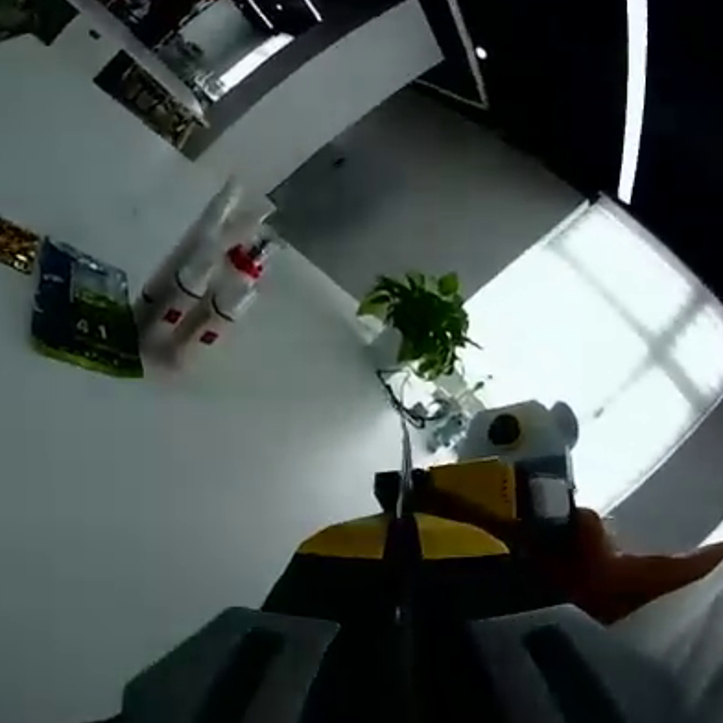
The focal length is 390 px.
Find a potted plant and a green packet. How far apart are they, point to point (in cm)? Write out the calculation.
Potted plant: pixel (419, 307), depth ≈ 121.2 cm
Green packet: pixel (82, 320), depth ≈ 25.6 cm
Offset in the image plane ≈ 34.8 cm
Depth offset = 121.2 - 25.6 = 95.6 cm
Distance = √(offset in the image plane² + depth offset²) = √(34.8² + 95.6²) = 101.7 cm
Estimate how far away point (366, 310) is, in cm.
137.1
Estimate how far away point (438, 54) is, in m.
2.56
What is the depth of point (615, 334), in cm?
233.3
